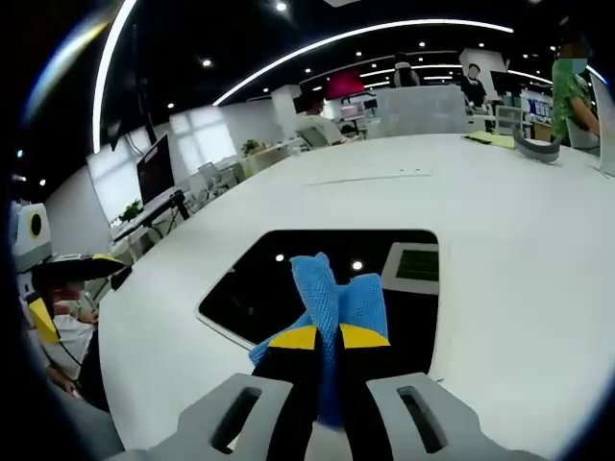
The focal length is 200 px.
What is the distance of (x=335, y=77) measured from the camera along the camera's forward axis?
2129 mm

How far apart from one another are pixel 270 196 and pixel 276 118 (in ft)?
19.11

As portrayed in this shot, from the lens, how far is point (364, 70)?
4.29 meters

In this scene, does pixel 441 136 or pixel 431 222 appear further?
pixel 441 136

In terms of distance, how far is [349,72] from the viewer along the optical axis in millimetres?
2027

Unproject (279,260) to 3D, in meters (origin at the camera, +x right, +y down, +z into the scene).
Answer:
(-0.042, 0.027, 0.211)

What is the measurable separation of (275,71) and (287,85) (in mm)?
977

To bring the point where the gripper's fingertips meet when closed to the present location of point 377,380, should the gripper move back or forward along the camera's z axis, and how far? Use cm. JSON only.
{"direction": "back", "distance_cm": 6.8}

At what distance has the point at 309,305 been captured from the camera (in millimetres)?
112

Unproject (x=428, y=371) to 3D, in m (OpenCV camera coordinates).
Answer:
(0.057, 0.071, 0.076)

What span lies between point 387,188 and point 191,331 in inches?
12.63

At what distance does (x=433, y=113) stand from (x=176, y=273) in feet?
3.49

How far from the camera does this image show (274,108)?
16.240 ft

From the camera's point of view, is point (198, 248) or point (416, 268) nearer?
point (416, 268)

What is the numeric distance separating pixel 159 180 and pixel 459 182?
0.84 m

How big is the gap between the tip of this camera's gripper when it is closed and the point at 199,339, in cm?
12.6

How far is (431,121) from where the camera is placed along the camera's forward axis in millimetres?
708

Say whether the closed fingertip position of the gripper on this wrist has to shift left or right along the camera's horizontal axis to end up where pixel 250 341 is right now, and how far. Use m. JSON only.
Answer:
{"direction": "left", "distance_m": 0.062}

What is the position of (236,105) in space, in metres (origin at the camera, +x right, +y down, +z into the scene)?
(-2.127, -3.387, 4.122)

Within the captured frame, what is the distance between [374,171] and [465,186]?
19.8 centimetres

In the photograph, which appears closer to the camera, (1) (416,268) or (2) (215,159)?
(1) (416,268)

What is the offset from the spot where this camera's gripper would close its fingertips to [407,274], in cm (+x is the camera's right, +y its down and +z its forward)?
(5.6, -2.6, 1.3)

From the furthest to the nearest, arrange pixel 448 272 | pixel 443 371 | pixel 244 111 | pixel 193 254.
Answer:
1. pixel 244 111
2. pixel 193 254
3. pixel 448 272
4. pixel 443 371

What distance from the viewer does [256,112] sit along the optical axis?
458.6 centimetres

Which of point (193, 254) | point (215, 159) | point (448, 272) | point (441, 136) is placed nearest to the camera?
point (448, 272)

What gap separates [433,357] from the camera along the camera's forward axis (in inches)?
3.32

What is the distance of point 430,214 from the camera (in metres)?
0.20
